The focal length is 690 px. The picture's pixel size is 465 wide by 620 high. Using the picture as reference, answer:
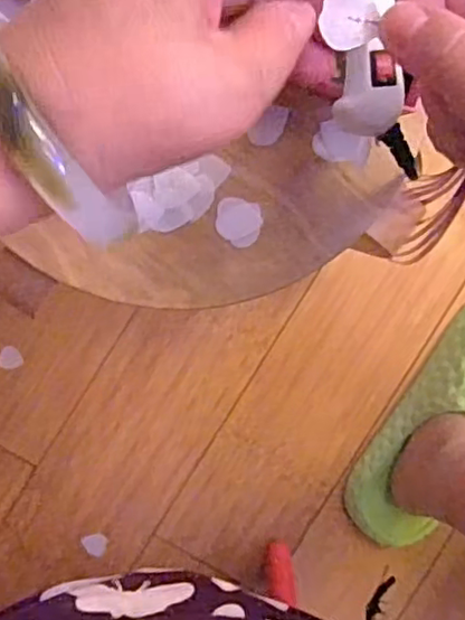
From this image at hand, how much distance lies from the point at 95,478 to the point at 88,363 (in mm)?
109

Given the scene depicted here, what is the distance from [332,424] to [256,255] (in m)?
0.378

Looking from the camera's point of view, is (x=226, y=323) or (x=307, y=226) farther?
(x=226, y=323)

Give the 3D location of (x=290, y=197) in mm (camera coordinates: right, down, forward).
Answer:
(28, -56, 339)

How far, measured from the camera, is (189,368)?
65.6 centimetres

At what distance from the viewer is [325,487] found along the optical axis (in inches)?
27.28

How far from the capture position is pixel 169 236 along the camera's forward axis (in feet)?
1.106

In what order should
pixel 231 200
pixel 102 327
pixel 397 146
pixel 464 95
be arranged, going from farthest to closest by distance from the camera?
pixel 102 327, pixel 231 200, pixel 397 146, pixel 464 95

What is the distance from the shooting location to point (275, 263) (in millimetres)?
344

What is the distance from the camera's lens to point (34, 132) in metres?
0.164

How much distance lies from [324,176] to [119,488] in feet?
1.412

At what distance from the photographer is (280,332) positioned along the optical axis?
0.659 meters

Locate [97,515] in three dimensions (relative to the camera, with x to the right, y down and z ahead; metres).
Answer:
(-0.127, 0.189, 0.670)

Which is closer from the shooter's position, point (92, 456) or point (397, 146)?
point (397, 146)

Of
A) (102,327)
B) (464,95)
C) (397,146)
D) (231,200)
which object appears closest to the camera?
(464,95)

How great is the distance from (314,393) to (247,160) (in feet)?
1.248

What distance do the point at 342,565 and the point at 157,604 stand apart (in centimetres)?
40.3

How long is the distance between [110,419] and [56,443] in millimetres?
55

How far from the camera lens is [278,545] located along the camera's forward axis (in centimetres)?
69.0

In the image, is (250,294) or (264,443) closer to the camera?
(250,294)

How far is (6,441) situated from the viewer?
0.652 m

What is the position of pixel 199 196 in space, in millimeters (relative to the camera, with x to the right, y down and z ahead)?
(-16, -56, 334)

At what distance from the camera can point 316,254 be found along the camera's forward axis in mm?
347
